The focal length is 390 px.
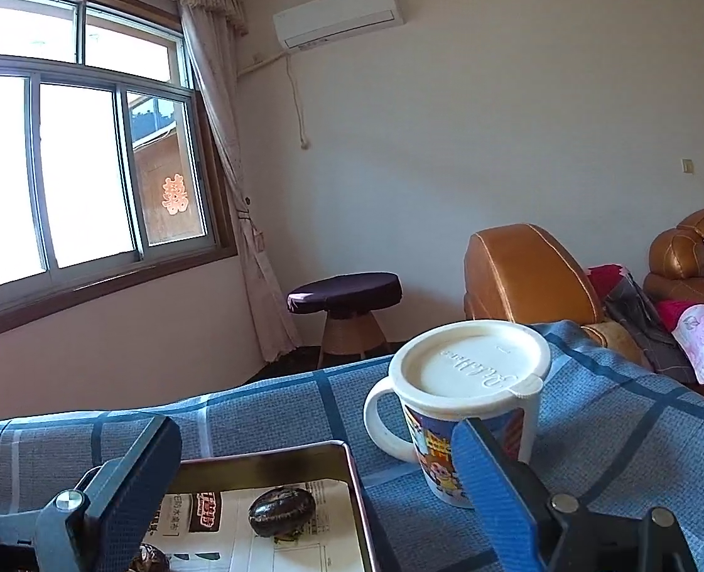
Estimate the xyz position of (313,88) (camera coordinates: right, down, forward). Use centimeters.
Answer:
(-22.3, -130.2, 229.7)

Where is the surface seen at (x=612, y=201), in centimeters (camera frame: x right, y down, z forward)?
(165.4, -55.7, 199.3)

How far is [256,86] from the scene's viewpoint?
236.8cm

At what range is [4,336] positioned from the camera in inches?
34.66

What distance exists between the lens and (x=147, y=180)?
1.78 metres

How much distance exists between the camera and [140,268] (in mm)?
1575

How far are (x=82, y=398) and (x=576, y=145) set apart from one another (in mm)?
2866

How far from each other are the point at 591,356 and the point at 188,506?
337 mm

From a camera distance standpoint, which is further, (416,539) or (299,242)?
(299,242)

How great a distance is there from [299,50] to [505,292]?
2156 millimetres

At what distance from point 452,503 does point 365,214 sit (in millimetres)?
2258

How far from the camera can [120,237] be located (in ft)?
5.18

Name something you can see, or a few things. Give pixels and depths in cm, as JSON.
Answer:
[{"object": "lidded mug", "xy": [468, 405], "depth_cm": 18.1}]

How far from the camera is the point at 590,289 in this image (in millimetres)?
948

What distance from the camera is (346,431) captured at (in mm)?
285

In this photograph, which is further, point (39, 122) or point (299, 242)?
point (299, 242)

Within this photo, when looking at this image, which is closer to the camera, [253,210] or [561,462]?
[561,462]

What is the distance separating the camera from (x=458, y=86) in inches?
82.19
